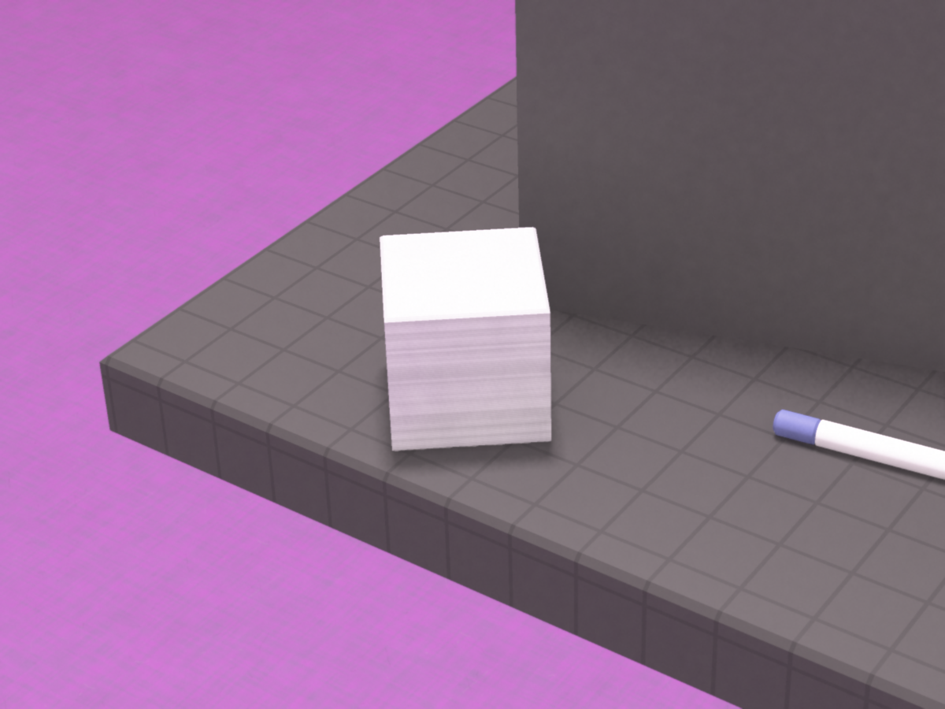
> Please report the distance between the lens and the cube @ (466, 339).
approx. 22.6 in
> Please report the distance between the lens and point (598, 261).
approx. 25.1 in
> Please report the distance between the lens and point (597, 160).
approx. 24.4 in
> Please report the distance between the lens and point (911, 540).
approx. 21.9 in
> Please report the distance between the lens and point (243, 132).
approx. 90.7 in
